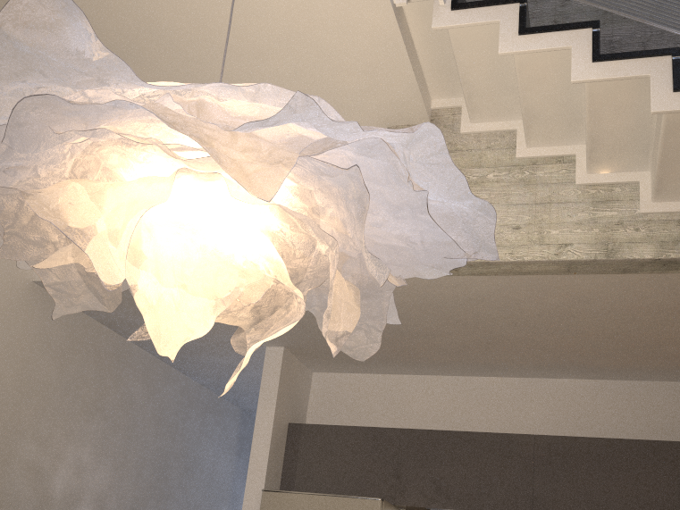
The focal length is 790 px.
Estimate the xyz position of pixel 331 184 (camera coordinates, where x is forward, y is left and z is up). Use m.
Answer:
(1.44, 0.01, 0.13)

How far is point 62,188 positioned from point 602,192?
3038 mm

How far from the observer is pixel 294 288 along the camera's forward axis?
1578 millimetres

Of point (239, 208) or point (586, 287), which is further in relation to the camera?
point (586, 287)

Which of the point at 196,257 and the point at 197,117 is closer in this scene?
the point at 197,117

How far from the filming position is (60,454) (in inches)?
201

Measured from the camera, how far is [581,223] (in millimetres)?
3844

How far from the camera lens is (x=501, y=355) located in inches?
207

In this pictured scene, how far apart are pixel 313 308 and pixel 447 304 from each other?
269cm

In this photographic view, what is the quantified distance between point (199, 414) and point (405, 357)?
2305mm

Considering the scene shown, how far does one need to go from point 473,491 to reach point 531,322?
4.17 feet

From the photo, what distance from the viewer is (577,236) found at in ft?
12.5

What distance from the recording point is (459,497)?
511cm

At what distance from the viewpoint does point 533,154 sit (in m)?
4.05

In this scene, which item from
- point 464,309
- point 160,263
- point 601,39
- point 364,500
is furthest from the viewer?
point 364,500

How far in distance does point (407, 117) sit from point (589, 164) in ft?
3.32

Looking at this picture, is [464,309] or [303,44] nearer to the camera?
[303,44]

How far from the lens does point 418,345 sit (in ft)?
17.2

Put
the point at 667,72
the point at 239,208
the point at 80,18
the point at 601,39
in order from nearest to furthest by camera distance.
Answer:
the point at 80,18, the point at 239,208, the point at 667,72, the point at 601,39

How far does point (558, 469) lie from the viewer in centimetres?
501

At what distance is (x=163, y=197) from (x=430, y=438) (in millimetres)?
4297

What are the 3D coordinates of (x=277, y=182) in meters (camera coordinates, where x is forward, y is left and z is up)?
(1.22, 0.10, 0.11)

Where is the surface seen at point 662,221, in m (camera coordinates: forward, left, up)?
(3.73, -1.51, 0.16)
